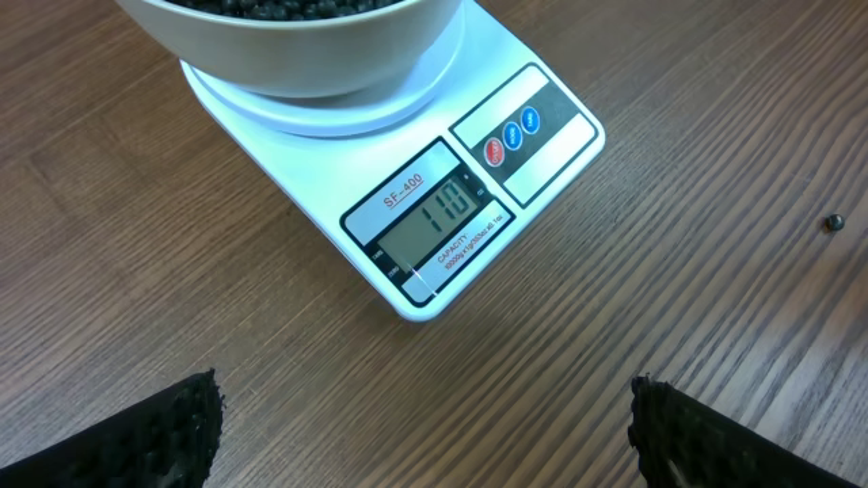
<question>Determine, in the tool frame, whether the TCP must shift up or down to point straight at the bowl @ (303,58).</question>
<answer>You'd move up.</answer>
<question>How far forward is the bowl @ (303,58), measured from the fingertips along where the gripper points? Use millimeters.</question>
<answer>Estimated 87 millimeters.</answer>
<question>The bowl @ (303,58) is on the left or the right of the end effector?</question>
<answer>For the bowl @ (303,58), it's left.</answer>
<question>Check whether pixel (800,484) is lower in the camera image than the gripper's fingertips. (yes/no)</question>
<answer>Yes.</answer>
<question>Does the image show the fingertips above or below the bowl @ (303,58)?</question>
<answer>The fingertips appear below the bowl @ (303,58) in the image.</answer>
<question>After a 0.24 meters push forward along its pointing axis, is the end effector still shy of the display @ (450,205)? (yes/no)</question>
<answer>no</answer>
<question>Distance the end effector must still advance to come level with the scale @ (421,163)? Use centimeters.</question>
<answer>Roughly 13.9 centimeters ahead of the tips.</answer>
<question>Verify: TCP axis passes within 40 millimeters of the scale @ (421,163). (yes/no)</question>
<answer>yes</answer>
